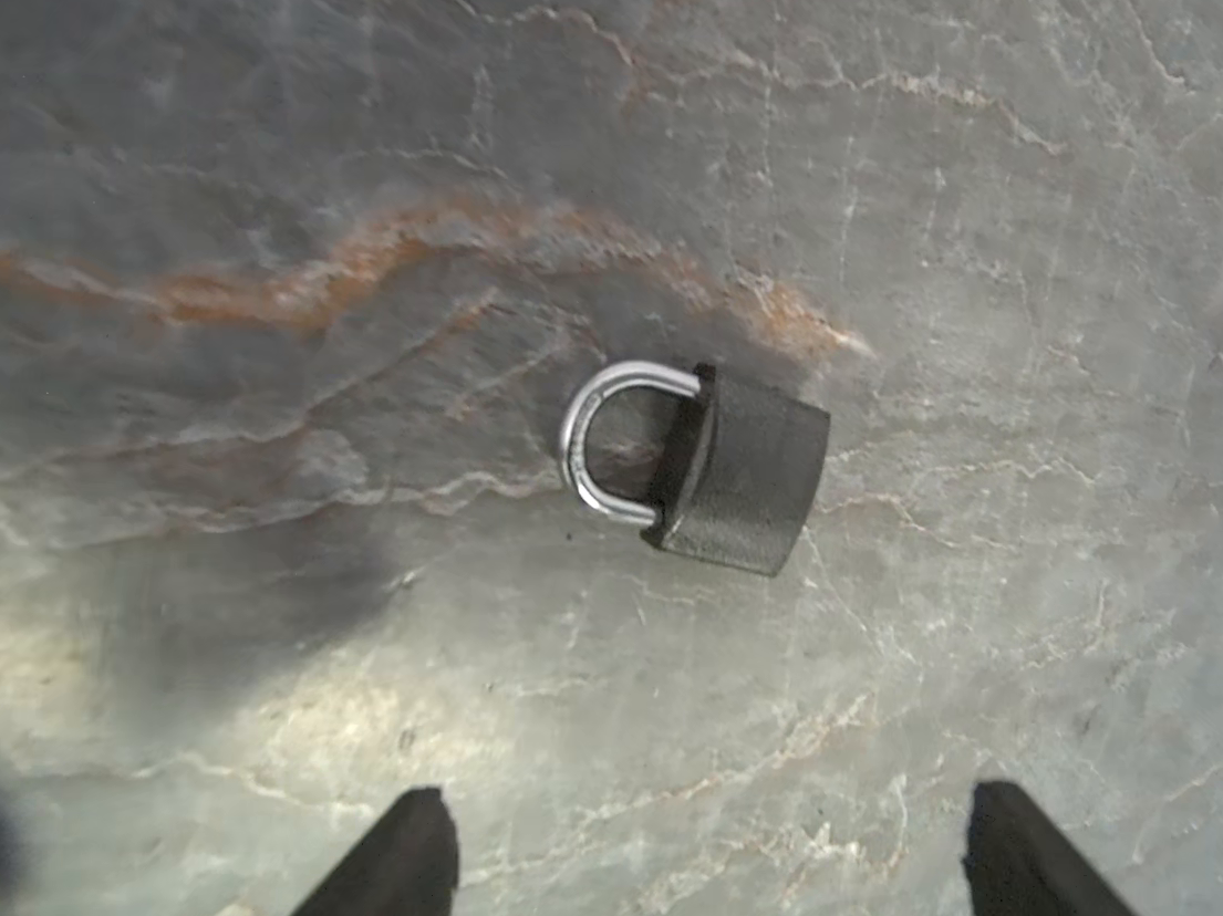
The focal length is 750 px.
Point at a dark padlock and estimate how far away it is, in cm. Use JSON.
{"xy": [737, 476], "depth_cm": 13.0}
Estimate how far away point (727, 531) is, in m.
0.132
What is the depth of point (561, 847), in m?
0.145
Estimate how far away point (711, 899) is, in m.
0.169
